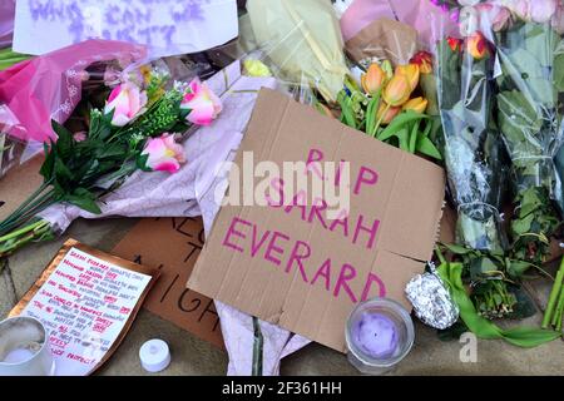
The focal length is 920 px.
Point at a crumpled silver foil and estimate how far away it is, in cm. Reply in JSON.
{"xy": [431, 301], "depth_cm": 135.1}
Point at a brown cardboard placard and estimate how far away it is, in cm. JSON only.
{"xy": [306, 247], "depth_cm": 138.1}
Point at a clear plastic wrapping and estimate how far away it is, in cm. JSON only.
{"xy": [470, 140], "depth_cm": 146.1}
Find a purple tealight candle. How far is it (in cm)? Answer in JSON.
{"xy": [376, 335], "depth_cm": 132.9}
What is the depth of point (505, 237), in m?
1.445
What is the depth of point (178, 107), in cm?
149.4
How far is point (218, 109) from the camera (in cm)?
150.5
